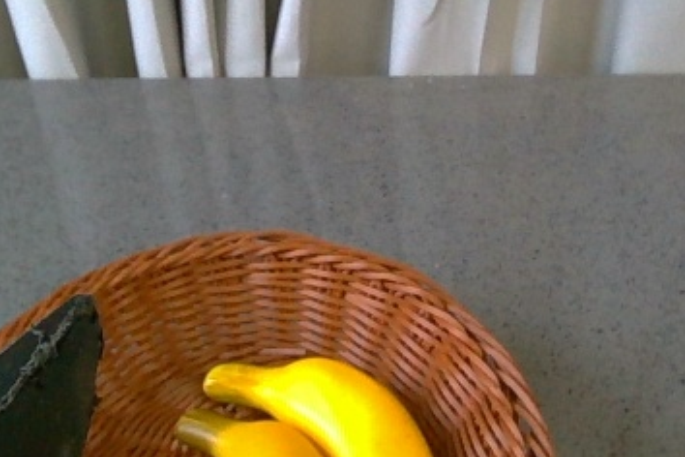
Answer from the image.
In the left-right direction, the banana at column 353, row 419 is displaced from the claw by 1 cm to the left.
The remaining forward travel before the fingers are even with the banana at column 353, row 419 is 14 cm.
The forward offset of the wicker basket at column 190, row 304 from the gripper's fingertips along the tool axis is 21 cm.
The sideways correction needed to align the end effector with the wicker basket is 9 cm to the left.
In the camera picture, the jaws need to travel toward the banana at column 353, row 419 by going down.
